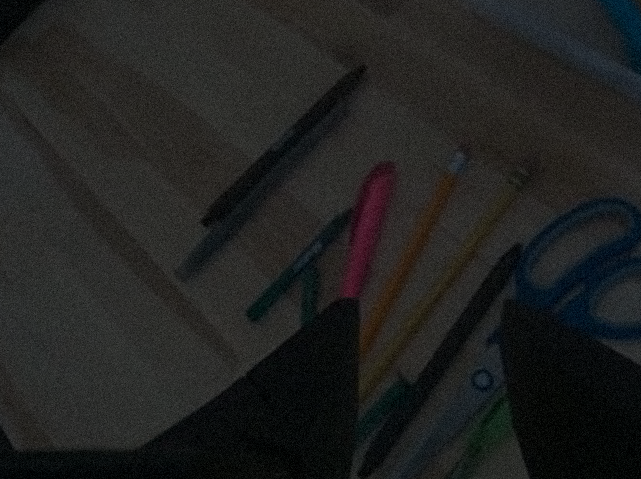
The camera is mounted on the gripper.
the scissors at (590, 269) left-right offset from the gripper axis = 3.9 in right
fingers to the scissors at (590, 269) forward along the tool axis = 7.5 in
